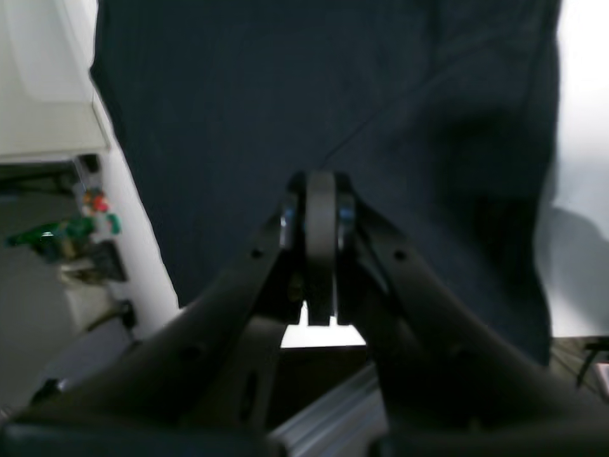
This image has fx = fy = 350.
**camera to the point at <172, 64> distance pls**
That's 385 mm.

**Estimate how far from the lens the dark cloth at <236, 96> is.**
305 mm from the camera.

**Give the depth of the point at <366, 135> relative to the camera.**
Roughly 209 mm from the viewpoint.

